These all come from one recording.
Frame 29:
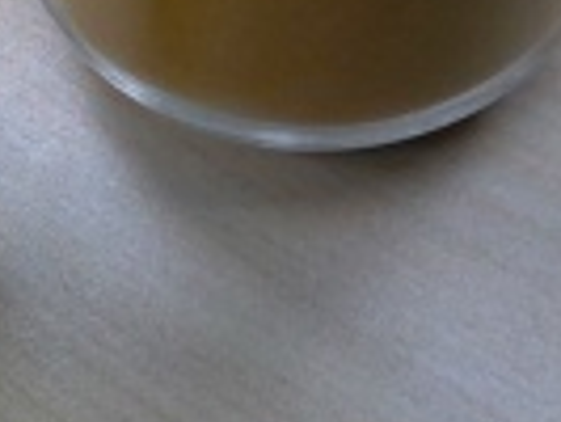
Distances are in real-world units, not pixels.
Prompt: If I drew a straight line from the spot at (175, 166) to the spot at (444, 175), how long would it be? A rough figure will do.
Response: 4cm

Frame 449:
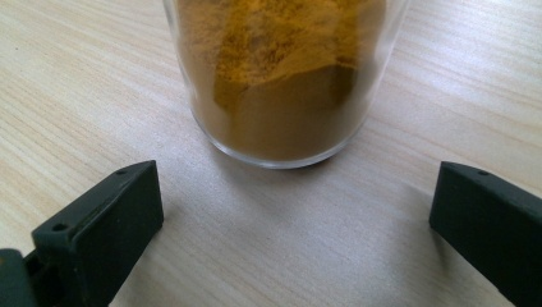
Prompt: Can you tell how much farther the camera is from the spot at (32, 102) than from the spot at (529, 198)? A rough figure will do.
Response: 9cm

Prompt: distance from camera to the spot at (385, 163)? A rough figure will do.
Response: 14cm

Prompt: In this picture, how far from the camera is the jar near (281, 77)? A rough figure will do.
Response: 9cm

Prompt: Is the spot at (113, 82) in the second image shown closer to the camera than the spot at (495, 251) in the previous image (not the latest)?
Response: no

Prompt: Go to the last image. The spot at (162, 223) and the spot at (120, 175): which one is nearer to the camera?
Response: the spot at (120, 175)

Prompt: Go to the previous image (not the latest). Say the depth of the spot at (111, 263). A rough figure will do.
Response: 13cm

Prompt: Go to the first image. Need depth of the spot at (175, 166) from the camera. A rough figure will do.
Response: 14cm

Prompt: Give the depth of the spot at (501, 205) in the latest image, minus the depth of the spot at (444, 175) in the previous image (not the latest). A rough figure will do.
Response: -7cm

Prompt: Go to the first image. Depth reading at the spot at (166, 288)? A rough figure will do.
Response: 13cm

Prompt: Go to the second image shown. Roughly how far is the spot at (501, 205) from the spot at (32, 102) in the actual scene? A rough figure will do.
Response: 22cm

